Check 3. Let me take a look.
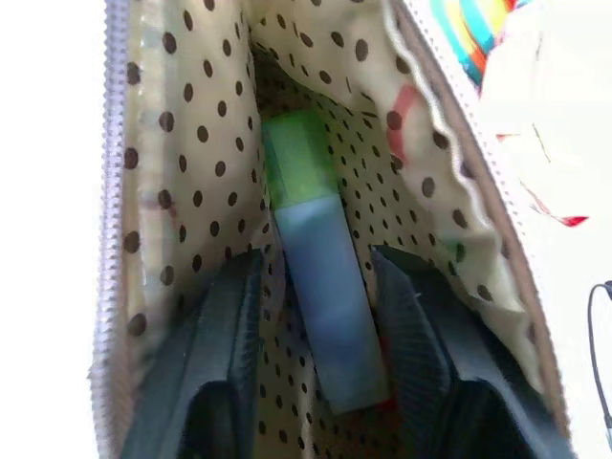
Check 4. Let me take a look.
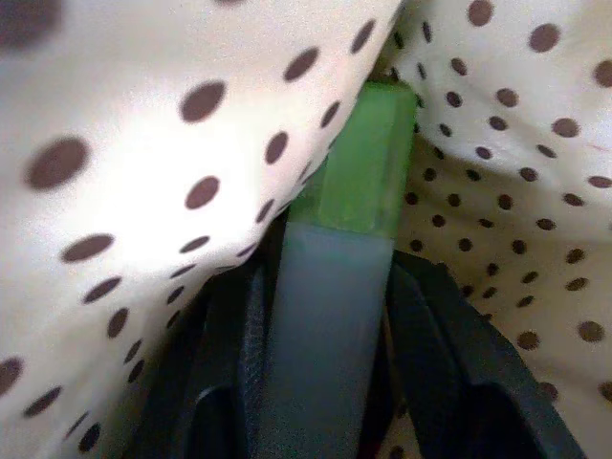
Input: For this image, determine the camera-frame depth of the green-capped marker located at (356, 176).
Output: 82 millimetres
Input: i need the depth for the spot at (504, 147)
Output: 85 millimetres
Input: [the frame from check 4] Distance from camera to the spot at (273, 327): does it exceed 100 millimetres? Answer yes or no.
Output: no
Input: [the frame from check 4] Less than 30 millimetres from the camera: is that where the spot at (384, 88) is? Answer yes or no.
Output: no
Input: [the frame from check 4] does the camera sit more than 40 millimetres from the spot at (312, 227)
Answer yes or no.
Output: yes
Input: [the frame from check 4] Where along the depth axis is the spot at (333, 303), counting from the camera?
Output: 85 millimetres
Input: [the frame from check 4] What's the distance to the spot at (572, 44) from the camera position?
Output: 61 millimetres
